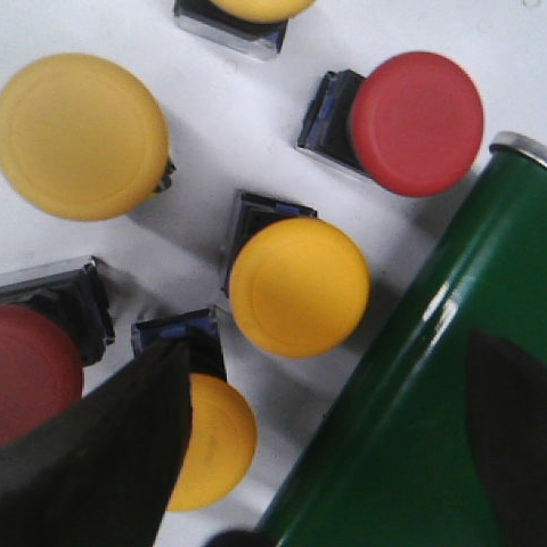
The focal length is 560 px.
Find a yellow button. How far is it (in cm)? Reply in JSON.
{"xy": [81, 136], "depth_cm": 12.9}
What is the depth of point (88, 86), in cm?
12.8
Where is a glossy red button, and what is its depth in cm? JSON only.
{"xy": [418, 108], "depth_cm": 14.9}
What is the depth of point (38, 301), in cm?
15.7
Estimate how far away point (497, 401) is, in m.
0.107
